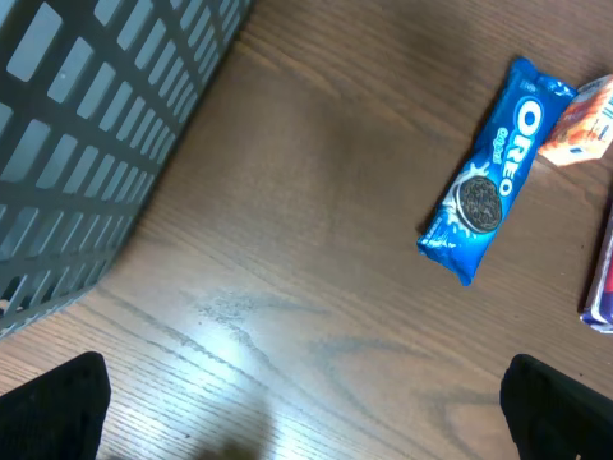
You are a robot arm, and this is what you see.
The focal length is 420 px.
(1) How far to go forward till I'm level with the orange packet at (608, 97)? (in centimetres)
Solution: 26.5 centimetres.
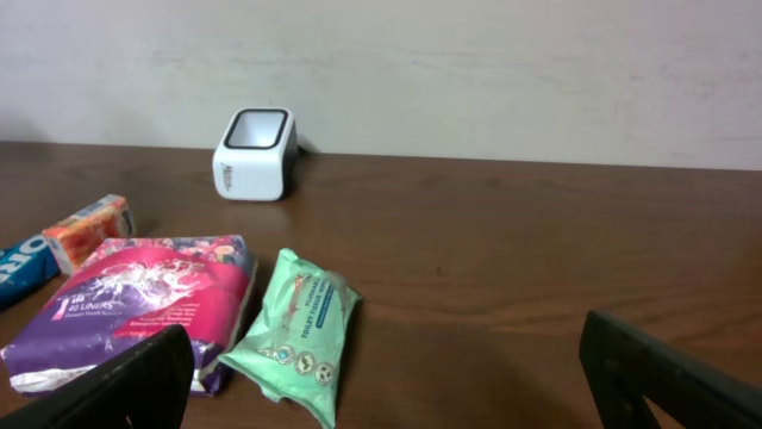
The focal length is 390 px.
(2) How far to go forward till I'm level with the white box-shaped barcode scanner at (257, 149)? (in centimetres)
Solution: 38.0 centimetres.
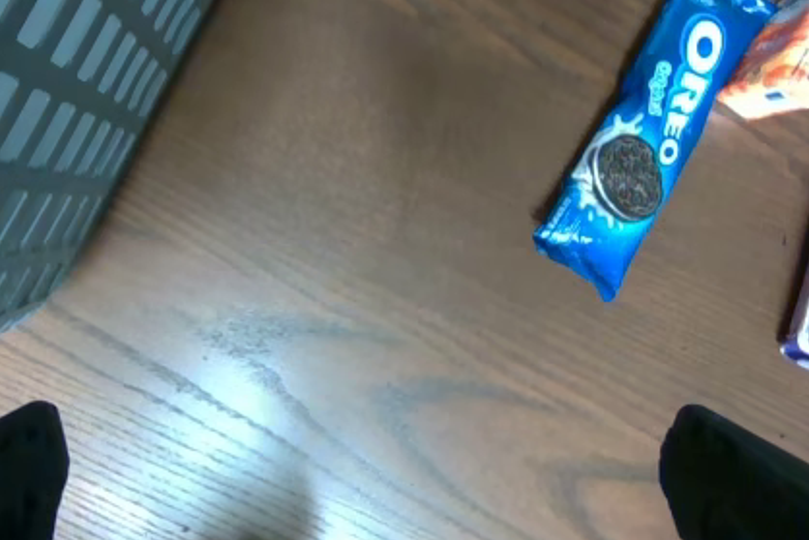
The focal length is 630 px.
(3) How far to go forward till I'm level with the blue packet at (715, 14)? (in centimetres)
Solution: 29.5 centimetres.
